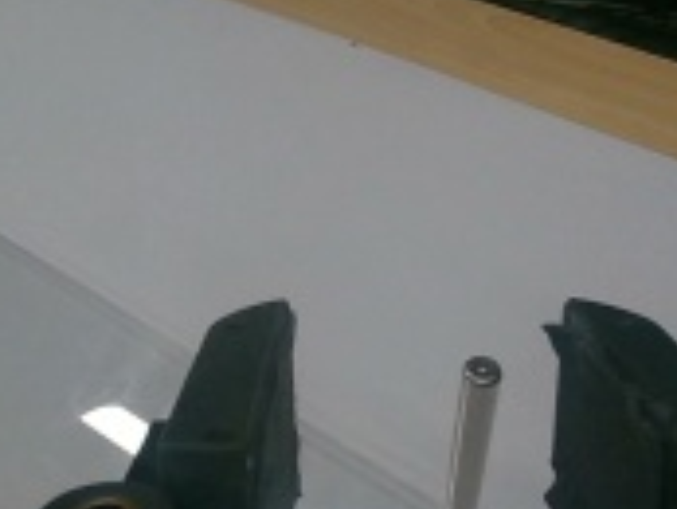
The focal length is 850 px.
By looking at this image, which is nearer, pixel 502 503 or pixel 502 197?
pixel 502 503

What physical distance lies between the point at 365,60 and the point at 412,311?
0.14 m

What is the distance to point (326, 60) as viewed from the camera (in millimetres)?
339

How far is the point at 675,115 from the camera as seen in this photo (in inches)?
13.51

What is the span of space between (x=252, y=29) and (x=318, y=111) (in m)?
0.07

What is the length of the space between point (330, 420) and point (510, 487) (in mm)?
46

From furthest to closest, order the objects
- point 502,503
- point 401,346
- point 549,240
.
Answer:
point 549,240 → point 401,346 → point 502,503

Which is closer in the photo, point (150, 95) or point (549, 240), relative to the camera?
point (549, 240)

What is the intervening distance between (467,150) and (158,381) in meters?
0.14

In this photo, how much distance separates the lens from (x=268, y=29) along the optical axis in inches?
14.13

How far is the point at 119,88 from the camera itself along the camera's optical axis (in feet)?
1.07

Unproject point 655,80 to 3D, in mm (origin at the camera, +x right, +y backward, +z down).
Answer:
(135, -364, -74)

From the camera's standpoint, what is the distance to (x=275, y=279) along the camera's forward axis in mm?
246

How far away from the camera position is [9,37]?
358 millimetres

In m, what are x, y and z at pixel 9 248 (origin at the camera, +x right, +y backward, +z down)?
(-0.098, -0.257, -0.001)

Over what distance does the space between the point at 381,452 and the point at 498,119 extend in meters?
0.15

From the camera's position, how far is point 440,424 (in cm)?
20.6

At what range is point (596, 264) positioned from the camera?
24.9cm

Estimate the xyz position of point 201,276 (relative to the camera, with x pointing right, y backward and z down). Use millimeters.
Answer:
(-39, -247, 6)

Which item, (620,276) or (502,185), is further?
(502,185)

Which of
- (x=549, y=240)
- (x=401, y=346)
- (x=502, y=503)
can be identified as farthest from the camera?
(x=549, y=240)

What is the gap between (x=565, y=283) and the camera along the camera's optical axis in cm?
24.3
